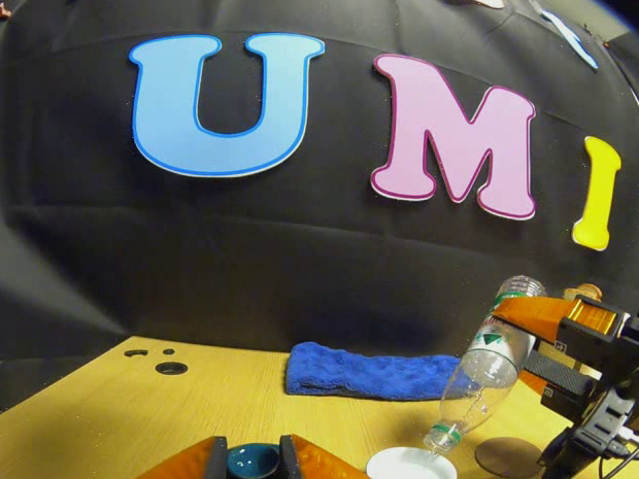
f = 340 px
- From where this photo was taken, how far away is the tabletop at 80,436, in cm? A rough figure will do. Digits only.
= 23
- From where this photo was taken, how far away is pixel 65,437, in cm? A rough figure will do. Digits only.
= 22
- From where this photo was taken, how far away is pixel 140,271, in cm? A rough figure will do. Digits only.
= 54
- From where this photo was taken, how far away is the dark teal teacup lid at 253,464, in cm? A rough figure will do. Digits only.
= 10
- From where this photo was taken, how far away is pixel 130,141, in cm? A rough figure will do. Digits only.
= 47
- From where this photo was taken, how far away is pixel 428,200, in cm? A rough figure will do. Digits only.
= 56
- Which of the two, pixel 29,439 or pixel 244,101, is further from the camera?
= pixel 244,101
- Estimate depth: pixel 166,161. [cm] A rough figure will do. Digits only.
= 47
